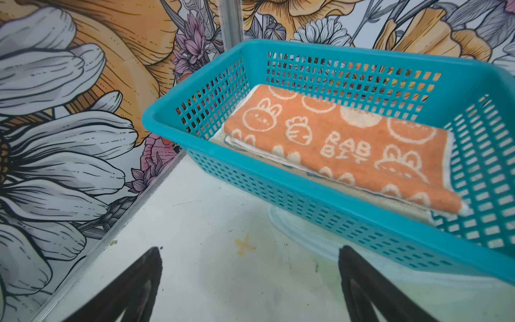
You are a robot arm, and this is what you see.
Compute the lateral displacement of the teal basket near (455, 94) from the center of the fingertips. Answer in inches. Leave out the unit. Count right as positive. +10.5
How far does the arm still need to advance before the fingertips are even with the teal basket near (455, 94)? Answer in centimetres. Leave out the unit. 17.6
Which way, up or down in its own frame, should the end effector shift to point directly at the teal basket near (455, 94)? up
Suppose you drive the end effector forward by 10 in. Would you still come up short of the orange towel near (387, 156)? no
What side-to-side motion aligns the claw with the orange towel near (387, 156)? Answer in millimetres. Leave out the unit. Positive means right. +160
